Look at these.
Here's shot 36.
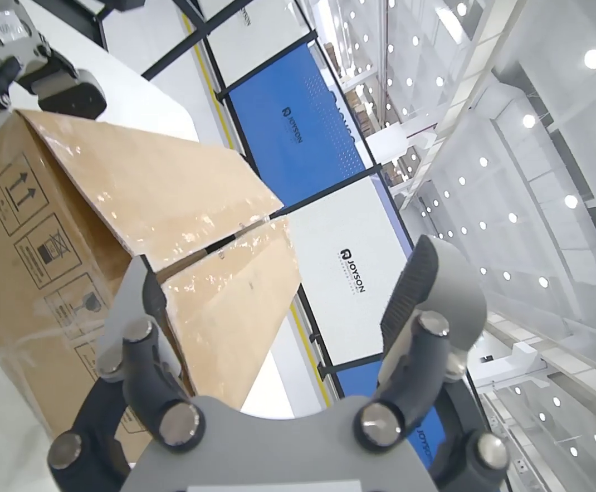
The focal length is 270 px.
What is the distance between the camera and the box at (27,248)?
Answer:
0.5 feet
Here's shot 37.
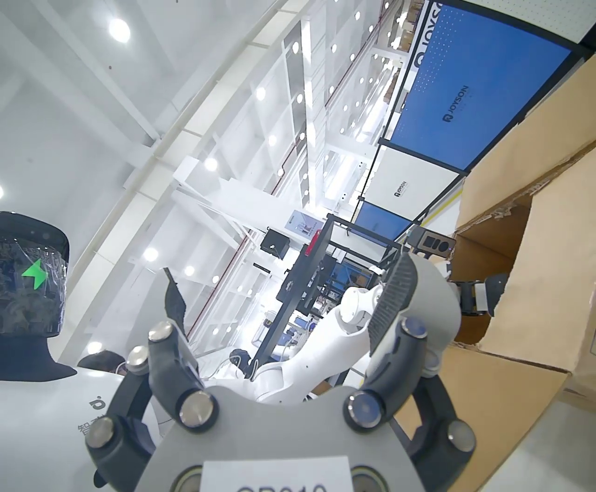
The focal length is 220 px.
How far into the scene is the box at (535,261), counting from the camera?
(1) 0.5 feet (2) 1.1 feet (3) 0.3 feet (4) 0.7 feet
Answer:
(4) 0.7 feet
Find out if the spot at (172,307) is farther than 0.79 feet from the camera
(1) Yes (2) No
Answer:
(2) No
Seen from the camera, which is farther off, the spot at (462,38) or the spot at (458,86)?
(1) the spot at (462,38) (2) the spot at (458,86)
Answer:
(2) the spot at (458,86)
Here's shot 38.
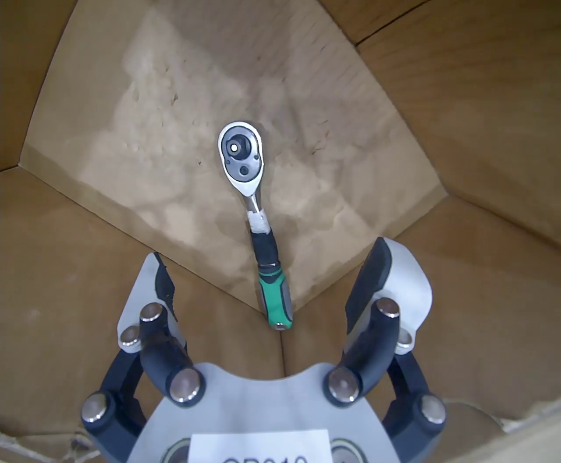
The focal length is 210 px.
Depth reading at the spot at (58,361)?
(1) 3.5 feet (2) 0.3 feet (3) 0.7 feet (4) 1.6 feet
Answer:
(2) 0.3 feet
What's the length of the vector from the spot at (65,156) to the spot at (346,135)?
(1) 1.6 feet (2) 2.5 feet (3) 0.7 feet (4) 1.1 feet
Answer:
(3) 0.7 feet
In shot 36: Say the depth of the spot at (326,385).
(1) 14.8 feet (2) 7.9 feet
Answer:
(2) 7.9 feet
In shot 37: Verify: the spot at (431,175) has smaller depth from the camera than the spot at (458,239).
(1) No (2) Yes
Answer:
(1) No
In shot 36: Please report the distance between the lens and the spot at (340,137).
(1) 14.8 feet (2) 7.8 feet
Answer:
(2) 7.8 feet
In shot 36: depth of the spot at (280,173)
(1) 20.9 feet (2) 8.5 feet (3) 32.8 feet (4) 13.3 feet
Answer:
(2) 8.5 feet
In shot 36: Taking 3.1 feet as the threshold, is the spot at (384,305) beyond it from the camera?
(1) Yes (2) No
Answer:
(1) Yes
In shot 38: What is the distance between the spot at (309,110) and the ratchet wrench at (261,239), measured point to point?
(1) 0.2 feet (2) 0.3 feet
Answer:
(2) 0.3 feet
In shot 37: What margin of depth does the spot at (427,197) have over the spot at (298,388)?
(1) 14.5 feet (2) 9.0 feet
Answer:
(2) 9.0 feet
